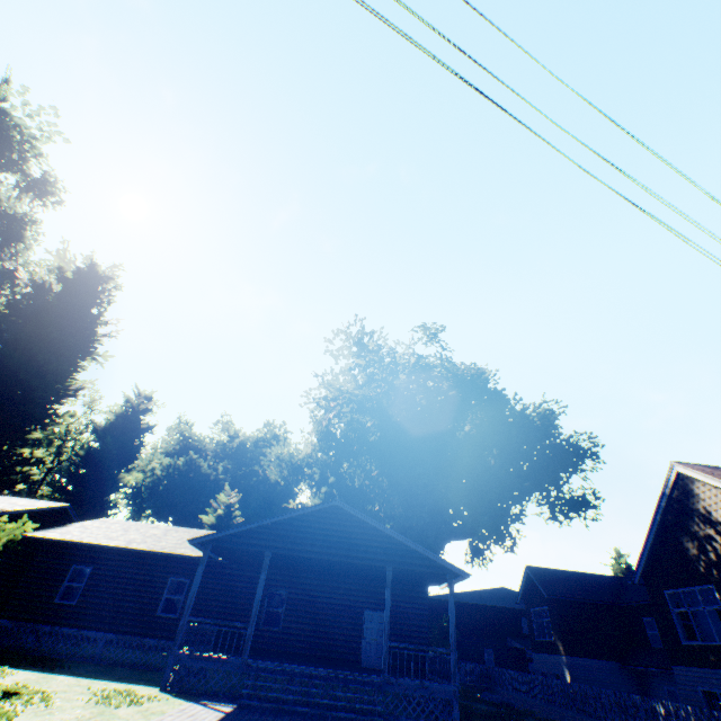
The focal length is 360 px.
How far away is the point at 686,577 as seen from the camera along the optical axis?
16578 millimetres

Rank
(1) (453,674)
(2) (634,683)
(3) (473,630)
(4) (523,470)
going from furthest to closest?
(3) (473,630) → (4) (523,470) → (2) (634,683) → (1) (453,674)

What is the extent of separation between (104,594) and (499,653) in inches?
1765

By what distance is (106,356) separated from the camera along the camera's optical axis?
14.1m

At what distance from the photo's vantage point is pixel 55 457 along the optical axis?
43.0 metres

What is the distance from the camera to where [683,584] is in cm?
1670

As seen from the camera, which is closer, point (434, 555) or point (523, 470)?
point (434, 555)

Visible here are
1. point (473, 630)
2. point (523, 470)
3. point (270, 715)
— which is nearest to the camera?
point (270, 715)

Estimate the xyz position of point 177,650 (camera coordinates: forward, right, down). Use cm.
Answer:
(1268, -644, 1020)

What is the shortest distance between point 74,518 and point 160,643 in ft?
35.8

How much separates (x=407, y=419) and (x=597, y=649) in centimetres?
2083

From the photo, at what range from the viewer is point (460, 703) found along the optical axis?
17.3m

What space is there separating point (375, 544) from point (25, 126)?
48.2 m

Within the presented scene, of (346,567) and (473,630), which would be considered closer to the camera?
(346,567)

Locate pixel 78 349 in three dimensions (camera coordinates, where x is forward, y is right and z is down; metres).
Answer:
(12.63, -9.89, -0.38)

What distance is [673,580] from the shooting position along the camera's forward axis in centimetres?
1723

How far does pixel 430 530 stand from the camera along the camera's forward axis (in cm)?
3108

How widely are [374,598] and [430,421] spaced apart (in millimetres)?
17677

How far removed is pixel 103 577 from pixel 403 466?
21.1m

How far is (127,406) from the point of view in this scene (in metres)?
46.9

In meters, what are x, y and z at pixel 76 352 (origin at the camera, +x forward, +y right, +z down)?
(13.52, -10.66, -0.32)

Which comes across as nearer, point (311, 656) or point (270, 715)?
point (270, 715)

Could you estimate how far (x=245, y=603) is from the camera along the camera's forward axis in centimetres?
1780
